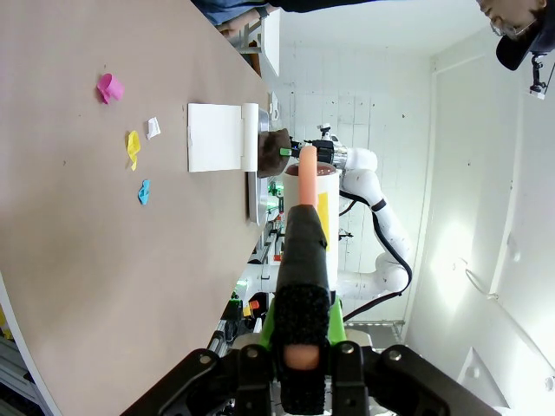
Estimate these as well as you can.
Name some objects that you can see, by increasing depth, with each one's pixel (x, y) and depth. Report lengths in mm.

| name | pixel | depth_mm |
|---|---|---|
| pink cup | [109, 87] | 221 |
| yellow crumpled wrapper | [133, 144] | 288 |
| blue crumpled wrapper | [143, 195] | 319 |
| white crumpled paper | [153, 127] | 329 |
| metal tray | [253, 202] | 912 |

